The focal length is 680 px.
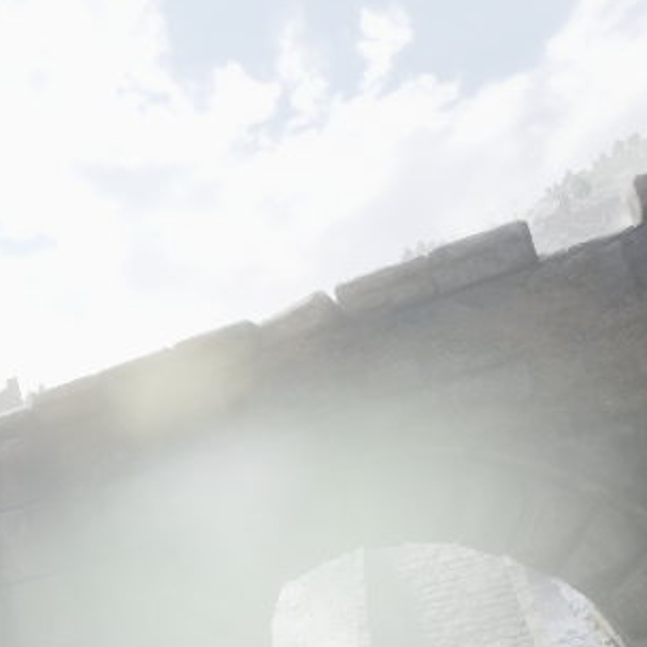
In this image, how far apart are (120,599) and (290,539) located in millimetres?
1615

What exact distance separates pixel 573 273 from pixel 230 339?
2500 mm

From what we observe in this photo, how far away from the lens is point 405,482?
17.2 feet

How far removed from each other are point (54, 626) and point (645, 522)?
4.54m

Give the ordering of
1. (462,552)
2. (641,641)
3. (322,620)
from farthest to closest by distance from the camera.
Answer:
(322,620)
(462,552)
(641,641)

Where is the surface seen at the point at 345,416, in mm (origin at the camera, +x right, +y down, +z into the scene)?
(143, 752, 5374)

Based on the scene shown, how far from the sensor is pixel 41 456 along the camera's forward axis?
557 cm

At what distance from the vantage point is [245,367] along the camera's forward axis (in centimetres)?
550

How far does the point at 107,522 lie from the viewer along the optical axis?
18.0ft

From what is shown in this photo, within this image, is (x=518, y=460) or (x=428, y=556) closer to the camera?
(x=518, y=460)

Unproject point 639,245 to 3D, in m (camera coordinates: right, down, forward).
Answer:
(2.08, -0.46, 5.30)

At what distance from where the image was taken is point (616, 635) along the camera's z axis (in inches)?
241

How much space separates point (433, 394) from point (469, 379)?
0.27 meters

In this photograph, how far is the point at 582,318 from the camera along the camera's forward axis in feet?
17.3

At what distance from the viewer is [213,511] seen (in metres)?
5.40

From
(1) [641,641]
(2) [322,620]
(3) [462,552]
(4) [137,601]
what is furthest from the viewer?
(2) [322,620]

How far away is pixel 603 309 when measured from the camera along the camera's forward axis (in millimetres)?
5260

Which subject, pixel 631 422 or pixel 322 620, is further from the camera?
pixel 322 620

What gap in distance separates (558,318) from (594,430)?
83 centimetres

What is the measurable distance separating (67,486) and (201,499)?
1.23 metres

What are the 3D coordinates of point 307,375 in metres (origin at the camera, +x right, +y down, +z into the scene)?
(-0.16, 0.44, 5.43)

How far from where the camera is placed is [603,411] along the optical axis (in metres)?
5.18

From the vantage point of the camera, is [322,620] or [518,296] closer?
[518,296]
